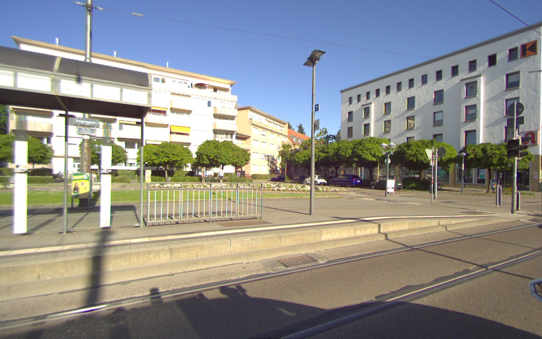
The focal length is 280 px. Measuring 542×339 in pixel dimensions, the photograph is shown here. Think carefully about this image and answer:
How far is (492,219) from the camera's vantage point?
30.7 feet

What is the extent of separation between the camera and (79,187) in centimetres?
984

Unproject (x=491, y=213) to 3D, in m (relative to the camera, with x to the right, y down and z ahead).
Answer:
(8.14, 1.52, 10.35)

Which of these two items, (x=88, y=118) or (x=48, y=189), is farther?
(x=48, y=189)

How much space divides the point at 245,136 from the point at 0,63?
59576 mm

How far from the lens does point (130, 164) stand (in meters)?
45.1

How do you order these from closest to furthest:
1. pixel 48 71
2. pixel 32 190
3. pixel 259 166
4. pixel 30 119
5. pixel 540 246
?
pixel 48 71, pixel 540 246, pixel 32 190, pixel 30 119, pixel 259 166

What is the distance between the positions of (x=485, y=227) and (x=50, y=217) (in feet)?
39.1

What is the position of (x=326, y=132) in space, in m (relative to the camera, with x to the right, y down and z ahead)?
(11.98, -8.43, 62.57)

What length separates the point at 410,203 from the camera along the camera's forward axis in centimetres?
1438

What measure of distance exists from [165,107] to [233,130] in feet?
42.3

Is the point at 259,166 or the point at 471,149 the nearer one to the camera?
the point at 471,149

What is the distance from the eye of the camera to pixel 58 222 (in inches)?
243

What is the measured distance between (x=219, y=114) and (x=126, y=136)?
1634 cm

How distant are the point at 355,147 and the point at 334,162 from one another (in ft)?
34.0

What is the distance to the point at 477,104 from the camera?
3513cm

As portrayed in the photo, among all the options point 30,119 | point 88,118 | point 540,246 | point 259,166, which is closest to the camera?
point 540,246

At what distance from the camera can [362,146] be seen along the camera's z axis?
3559 cm

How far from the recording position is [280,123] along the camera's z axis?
79.5m

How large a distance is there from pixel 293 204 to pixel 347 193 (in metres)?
9.74

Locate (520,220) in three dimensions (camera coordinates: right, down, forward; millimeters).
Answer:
(8565, 1627, 9610)

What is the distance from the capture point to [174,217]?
7245 mm

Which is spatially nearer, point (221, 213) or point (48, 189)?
point (221, 213)
